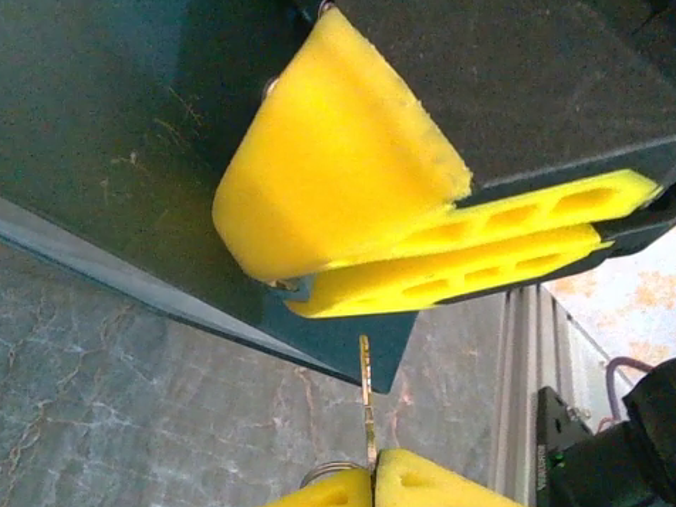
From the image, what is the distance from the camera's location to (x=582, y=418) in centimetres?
48.3

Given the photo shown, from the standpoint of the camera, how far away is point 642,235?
0.097 metres

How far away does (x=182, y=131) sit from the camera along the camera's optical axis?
0.318ft

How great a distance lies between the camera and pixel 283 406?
0.260 m

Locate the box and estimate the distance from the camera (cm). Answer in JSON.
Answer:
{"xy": [90, 77], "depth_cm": 8.6}

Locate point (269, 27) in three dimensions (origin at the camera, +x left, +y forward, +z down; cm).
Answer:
(1.4, 11.4, -4.5)

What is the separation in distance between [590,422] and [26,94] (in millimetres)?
536

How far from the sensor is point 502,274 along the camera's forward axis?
0.339 ft

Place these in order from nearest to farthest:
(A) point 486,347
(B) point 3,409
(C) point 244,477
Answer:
(B) point 3,409 < (C) point 244,477 < (A) point 486,347

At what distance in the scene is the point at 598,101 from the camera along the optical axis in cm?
6.8

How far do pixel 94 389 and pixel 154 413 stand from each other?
2.4 cm

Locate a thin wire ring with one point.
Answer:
[330,469]

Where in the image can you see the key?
[367,404]

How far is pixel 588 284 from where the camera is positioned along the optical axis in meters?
0.647

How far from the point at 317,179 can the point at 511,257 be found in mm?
38

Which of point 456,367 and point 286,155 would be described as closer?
point 286,155

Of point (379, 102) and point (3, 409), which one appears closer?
point (379, 102)

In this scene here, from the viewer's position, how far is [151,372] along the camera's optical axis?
0.224 metres

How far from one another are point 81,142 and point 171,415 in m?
0.159

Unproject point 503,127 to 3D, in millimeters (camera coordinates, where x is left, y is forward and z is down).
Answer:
(-20, 68, -15)
